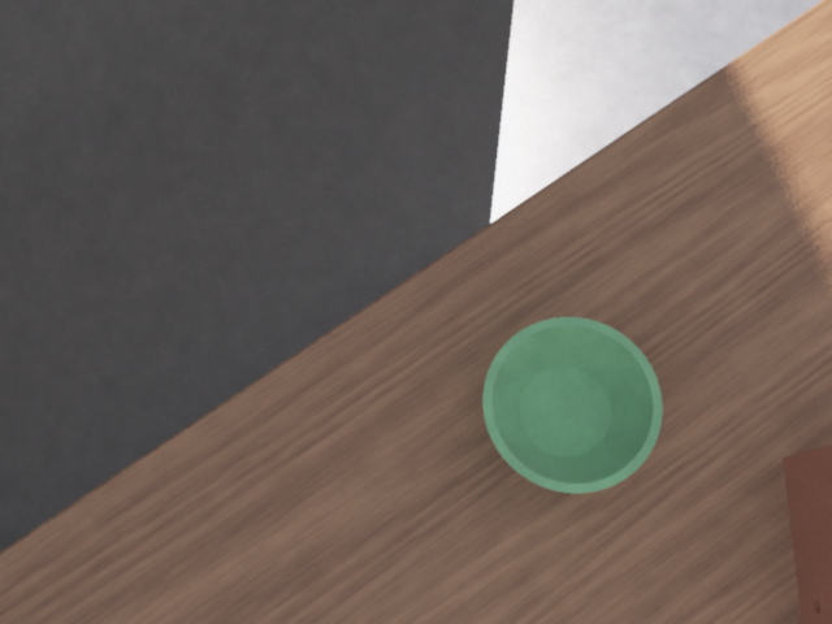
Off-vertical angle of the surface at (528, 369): 41 degrees
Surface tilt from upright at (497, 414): 26 degrees
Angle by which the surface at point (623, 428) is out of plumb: 39 degrees
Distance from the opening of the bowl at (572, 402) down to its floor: 1.0 inches
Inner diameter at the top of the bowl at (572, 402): 2.9 inches
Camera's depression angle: 73 degrees
